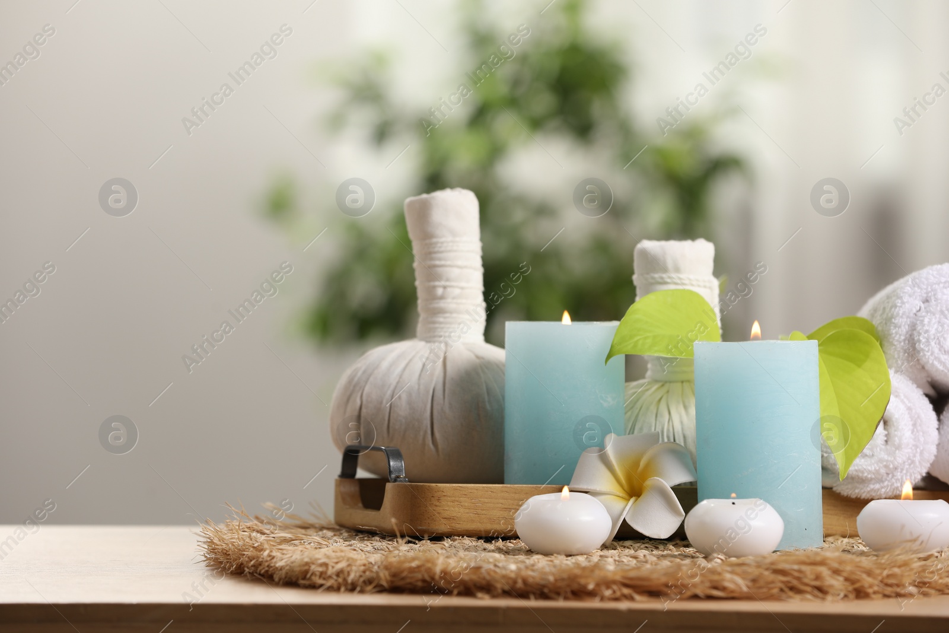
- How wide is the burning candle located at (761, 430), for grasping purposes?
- 7.0 centimetres
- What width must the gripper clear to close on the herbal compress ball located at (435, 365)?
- 9.1 centimetres
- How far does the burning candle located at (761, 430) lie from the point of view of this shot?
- 64.4 centimetres
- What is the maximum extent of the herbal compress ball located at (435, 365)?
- 18.9 centimetres
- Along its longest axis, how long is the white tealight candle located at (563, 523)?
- 5.2 centimetres
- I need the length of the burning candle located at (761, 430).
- 11.8 centimetres
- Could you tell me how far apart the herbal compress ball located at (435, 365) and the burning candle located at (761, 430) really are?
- 21.4 centimetres
